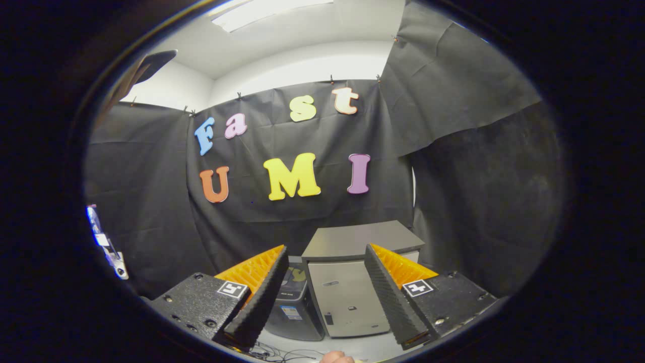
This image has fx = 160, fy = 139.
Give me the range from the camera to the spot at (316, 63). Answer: It's 106.3 centimetres away.
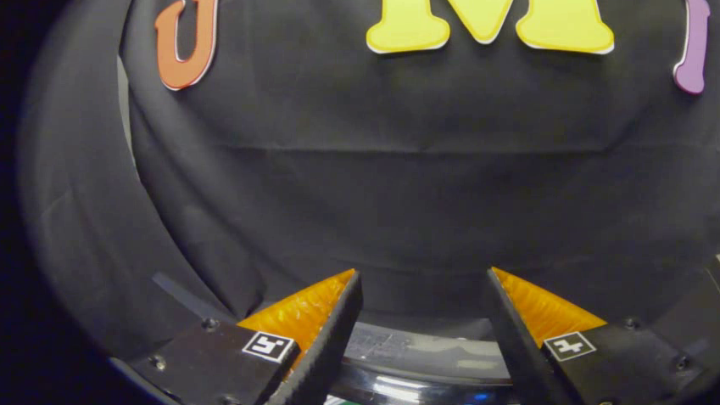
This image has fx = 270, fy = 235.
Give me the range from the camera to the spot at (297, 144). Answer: It's 39.8 centimetres away.
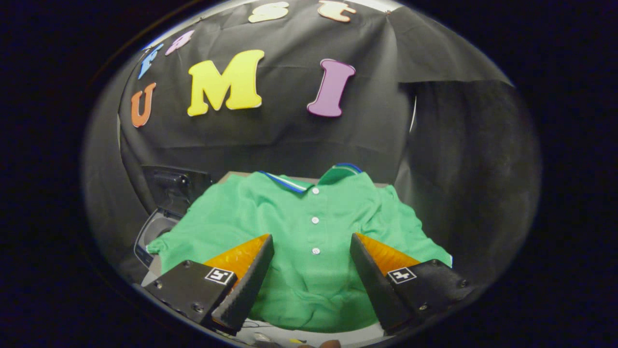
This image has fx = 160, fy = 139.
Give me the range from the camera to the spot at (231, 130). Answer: It's 55.5 centimetres away.
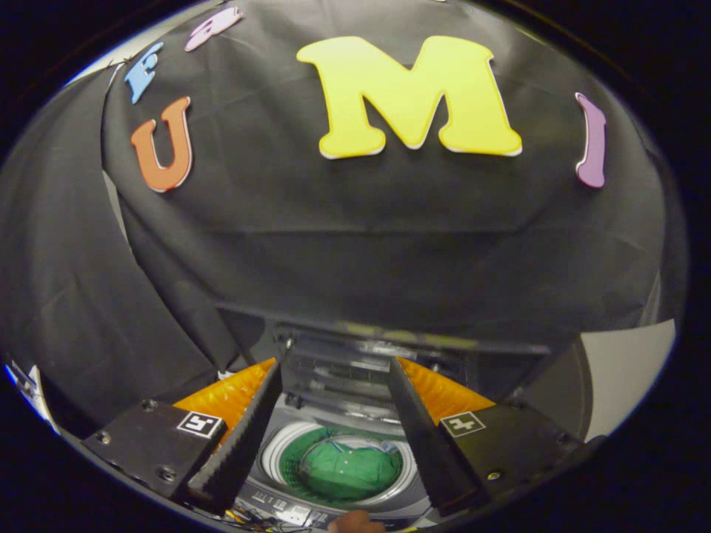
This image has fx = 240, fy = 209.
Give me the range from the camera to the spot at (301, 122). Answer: It's 35.4 centimetres away.
